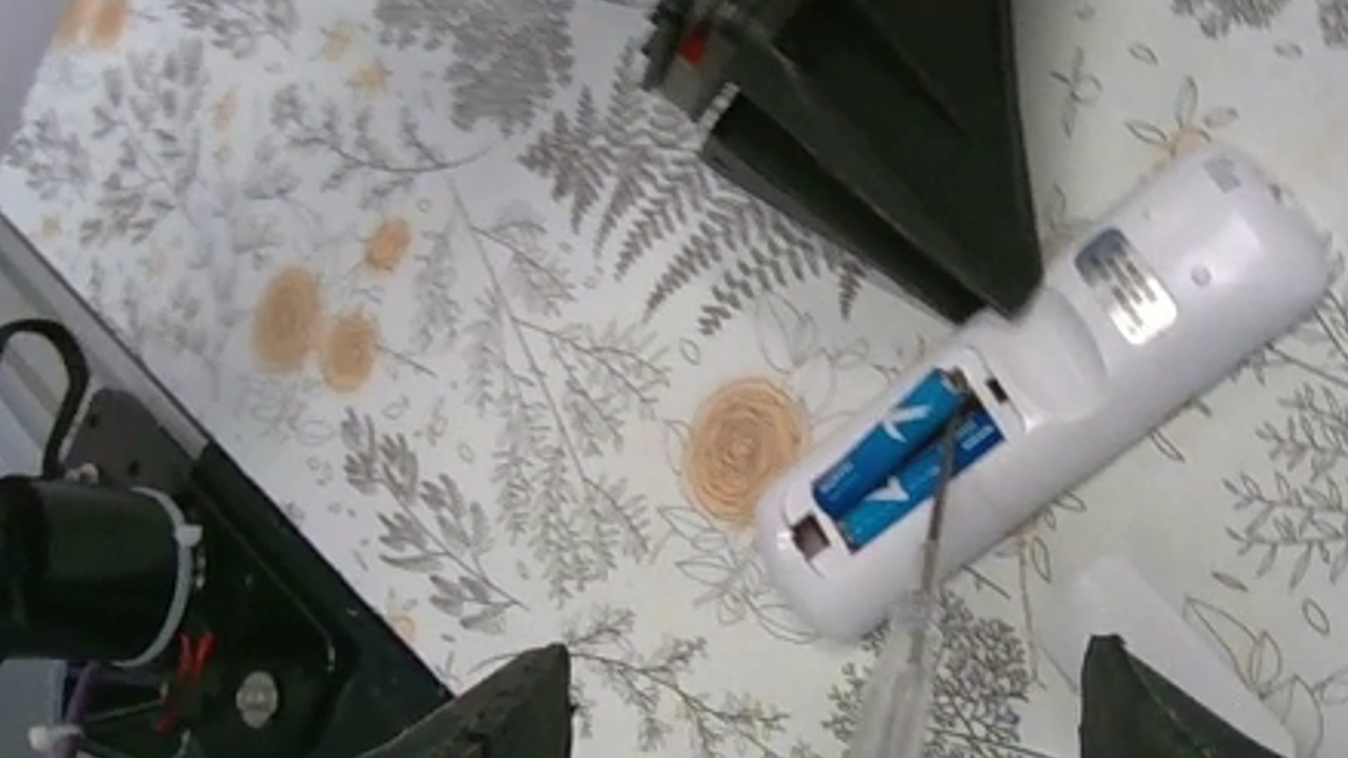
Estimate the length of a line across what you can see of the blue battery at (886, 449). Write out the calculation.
Real size ≈ 4.4 cm
Edges: (823, 510), (961, 379)
Apparent size = √((961 − 823)² + (510 − 379)²) = 190 px
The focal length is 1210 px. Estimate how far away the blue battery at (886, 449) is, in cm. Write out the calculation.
Depth = focal length × real size / apparent size = 1210 × 4.4 / 190 = 28.0 cm
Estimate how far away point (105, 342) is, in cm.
50.5
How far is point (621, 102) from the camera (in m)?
0.364
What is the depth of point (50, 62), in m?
0.558
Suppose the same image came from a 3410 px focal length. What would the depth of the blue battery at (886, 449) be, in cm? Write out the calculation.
Depth = focal length × real size / apparent size = 3410 × 4.4 / 190 = 79.0 cm
